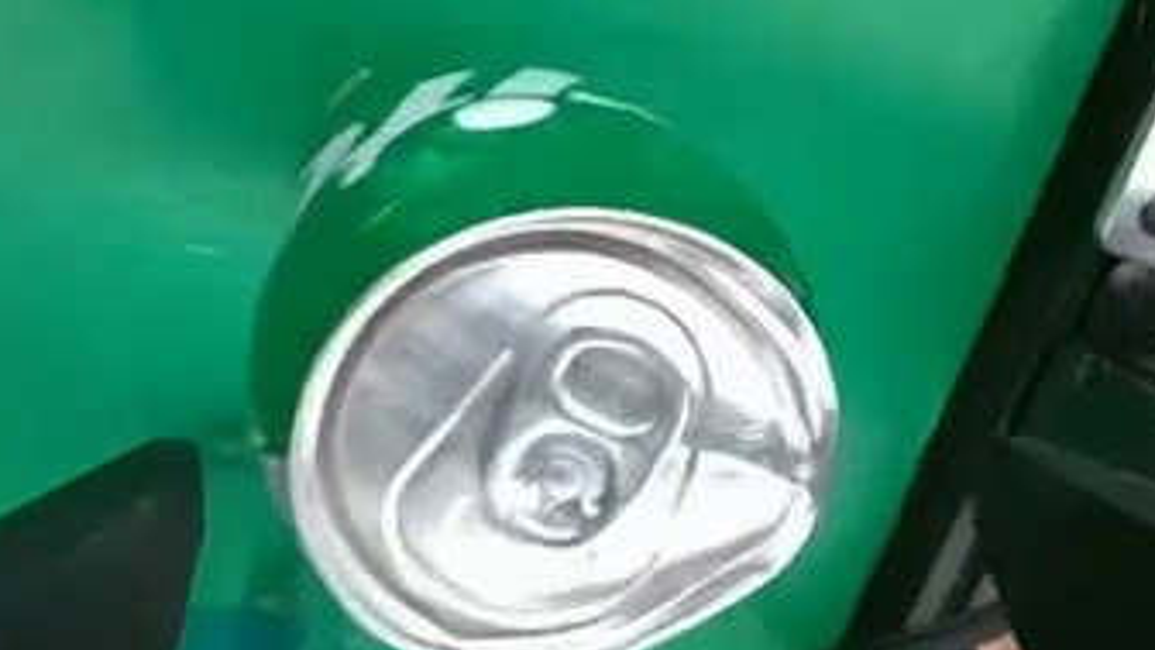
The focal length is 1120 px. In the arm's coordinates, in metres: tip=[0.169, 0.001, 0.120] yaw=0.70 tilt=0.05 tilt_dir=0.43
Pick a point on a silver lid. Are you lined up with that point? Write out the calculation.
Silver lid: at (565, 421)
Spot straight below the gripper: (595, 457)
Gap right in the image: about -0.003 m
Gap up in the image: about 0.004 m
Image right, in the arm's axes = (cos(yaw), sin(yaw)) = (cos(0.70), sin(0.70)) = (0.765, 0.644)
Image up, in the arm's axes = (-sin(yaw), cos(yaw)) = (-0.644, 0.765)
Move = gap right * image right + gap up * image up = -0.003 * (0.765, 0.644) + 0.004 * (-0.644, 0.765) = (-0.005, 0.001) m
Target = tip + move = (0.169, 0.001) + (-0.005, 0.001) = (0.164, 0.002) m
Length of the move = sqrt((-0.005)^2 + 0.001^2) = 0.005 m
Lined up (within 0.02 m)? 0.005 < 0.02, so yes
